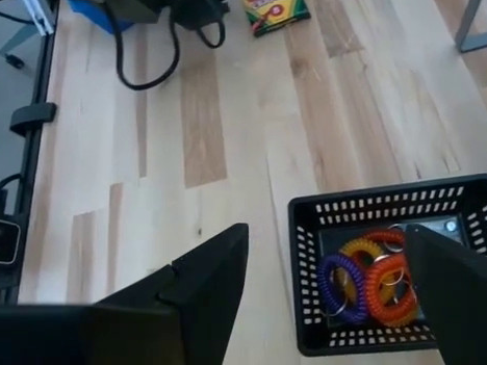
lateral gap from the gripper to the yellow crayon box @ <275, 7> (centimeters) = left: 4
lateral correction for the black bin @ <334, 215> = right
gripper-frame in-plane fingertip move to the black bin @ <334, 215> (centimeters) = right: 2, down: 7
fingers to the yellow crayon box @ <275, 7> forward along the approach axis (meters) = 0.36
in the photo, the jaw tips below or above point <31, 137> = below
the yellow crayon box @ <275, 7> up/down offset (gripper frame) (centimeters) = up: 11
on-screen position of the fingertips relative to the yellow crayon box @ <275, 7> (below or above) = below
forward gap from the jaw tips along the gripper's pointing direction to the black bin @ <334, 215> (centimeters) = 16
